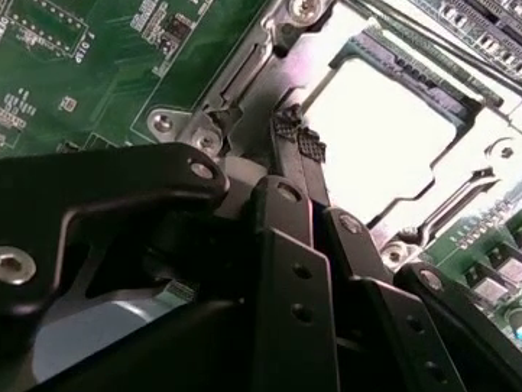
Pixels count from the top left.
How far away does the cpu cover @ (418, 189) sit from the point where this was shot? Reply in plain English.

The depth of the cpu cover @ (418, 189) is 16.7 centimeters.

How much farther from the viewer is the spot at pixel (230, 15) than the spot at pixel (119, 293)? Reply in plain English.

The front-to-back separation from the spot at pixel (119, 293) back to the spot at pixel (230, 15) is 4.2 centimeters.

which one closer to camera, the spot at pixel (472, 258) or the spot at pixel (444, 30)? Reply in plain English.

Comparing how far the spot at pixel (472, 258) and the spot at pixel (444, 30) are from the camera, the nearer is the spot at pixel (444, 30).

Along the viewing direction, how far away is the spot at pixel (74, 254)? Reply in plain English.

The spot at pixel (74, 254) lies at roughly 9.0 centimeters from the camera.

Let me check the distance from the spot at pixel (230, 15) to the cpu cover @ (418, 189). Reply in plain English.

Between the spot at pixel (230, 15) and the cpu cover @ (418, 189), the distance is 7.2 centimeters.

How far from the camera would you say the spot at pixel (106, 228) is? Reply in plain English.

From the look of it, the spot at pixel (106, 228) is 9.3 centimeters from the camera.

